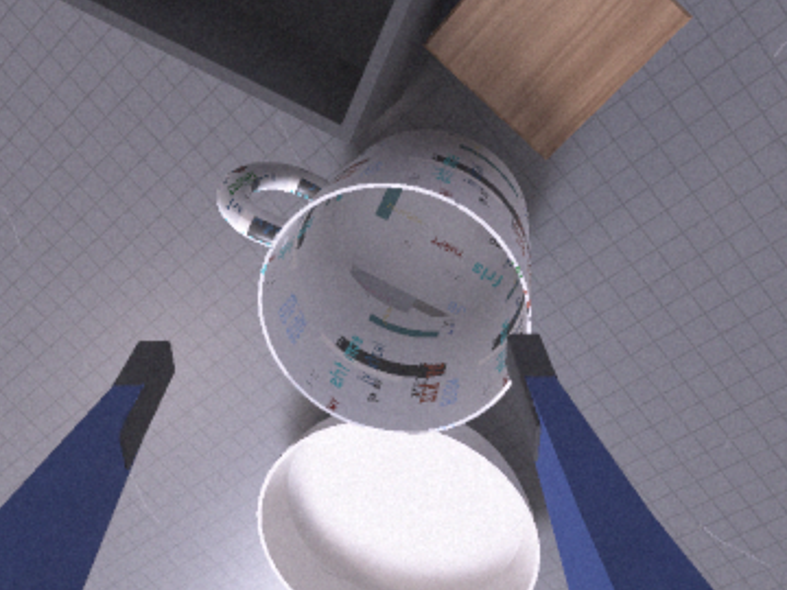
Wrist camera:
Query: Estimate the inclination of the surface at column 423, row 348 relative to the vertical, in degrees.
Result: 1
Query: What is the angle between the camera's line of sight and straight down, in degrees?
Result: 27
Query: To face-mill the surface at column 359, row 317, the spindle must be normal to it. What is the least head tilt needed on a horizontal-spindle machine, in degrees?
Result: 1
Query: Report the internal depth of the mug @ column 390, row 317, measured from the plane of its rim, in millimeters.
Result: 79
